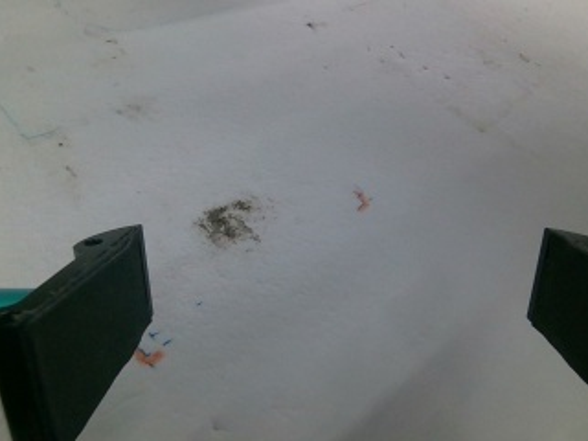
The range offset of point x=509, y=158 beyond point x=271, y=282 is 6 cm.
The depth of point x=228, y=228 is 15 cm.
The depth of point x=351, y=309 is 14 cm.
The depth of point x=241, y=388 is 12 cm.
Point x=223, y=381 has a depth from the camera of 12 cm.
